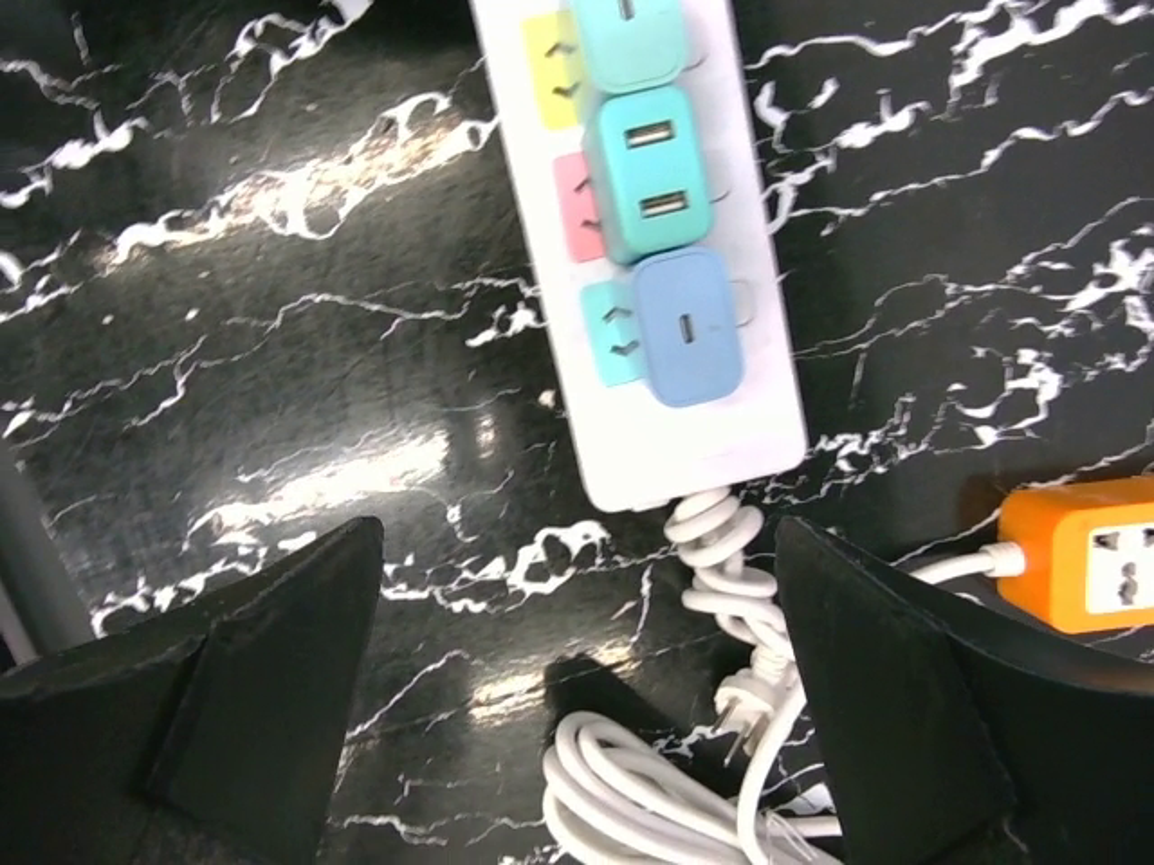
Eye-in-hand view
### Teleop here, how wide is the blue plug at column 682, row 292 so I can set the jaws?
2.7 cm

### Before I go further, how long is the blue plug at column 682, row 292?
4.2 cm

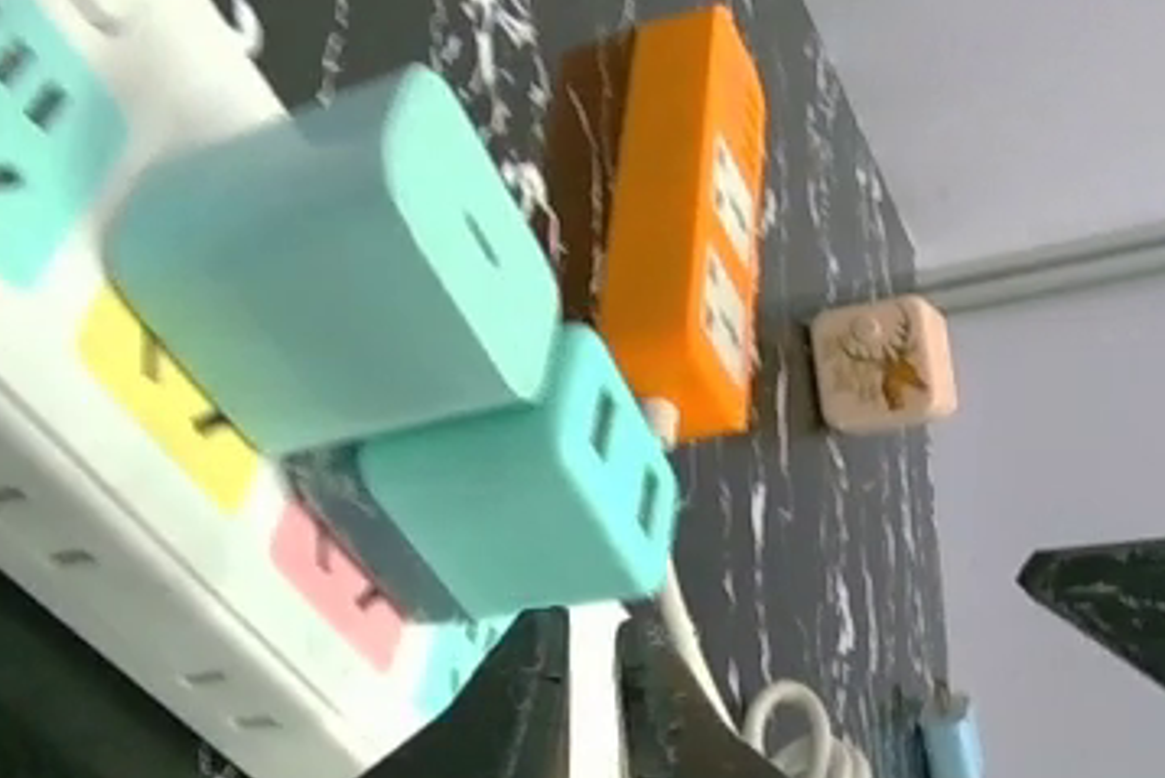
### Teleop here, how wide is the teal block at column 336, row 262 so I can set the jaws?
5.0 cm

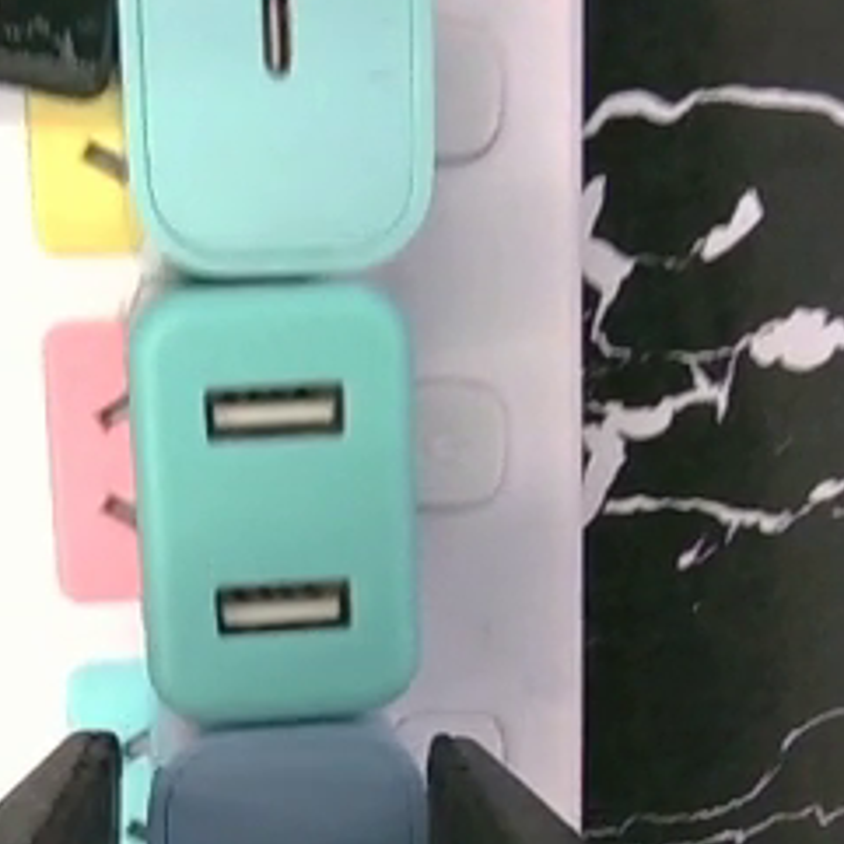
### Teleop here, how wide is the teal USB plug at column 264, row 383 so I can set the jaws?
2.6 cm

